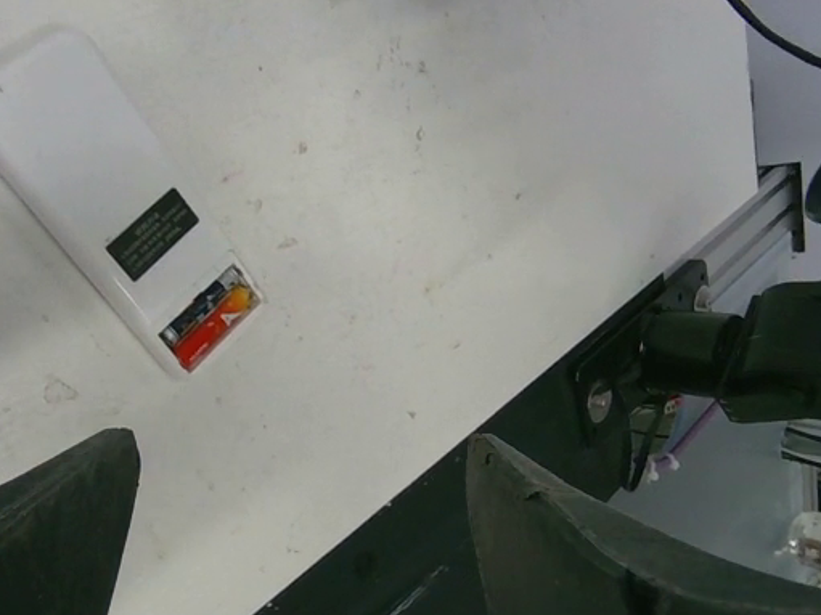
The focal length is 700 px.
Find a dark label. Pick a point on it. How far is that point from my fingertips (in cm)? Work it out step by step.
Where the fingertips would meet: at (300, 444), depth ≈ 14.9 cm
Dark label: at (150, 236), depth ≈ 26.4 cm
Forward = object depth - fingertip depth = 26.4 - 14.9 = 11.5 cm
Right of the fingertips ≈ -6.1 cm
Down from the fingertips ≈ -6.5 cm
Total distance = sqrt(forward^2 + right^2 + down^2) = sqrt(11.5^2 + (-6.1)^2 + (-6.5)^2) = 14.6 cm
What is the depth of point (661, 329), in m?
0.508
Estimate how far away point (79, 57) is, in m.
0.241
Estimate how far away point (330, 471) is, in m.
0.359
